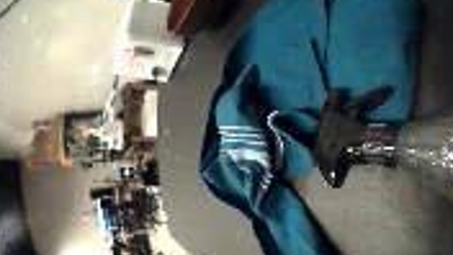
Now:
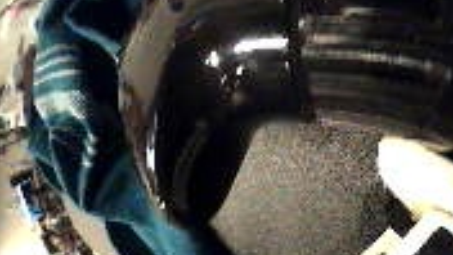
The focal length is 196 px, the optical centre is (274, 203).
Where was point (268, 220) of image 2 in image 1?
[352, 220]
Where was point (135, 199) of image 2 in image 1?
[279, 209]
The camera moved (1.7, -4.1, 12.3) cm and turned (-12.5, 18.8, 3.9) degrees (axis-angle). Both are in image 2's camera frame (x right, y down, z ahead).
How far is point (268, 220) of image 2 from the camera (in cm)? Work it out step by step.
In image 1: (352, 220)
Lens distortion: small
Corrected for the turn = (352, 220) rotated by (12.5, -18.8, -3.9) degrees = (284, 174)
Disparity in y = 174 - 220 = -46 px
Pixels from centre = 174 - 203 = -29 px
Depth = (focal length * move down - pixels from centre * move ahead) / disparity = (196 * (-4.1) - (-29) * 12.3) / (-46) = (-803.6 - (-356.7)) / (-46) = -446.9 / (-46) = 9.7 cm
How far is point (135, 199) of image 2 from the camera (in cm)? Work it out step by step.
In image 1: (279, 209)
Lens distortion: too large to triangulate
Estimated depth: about 11.4 cm
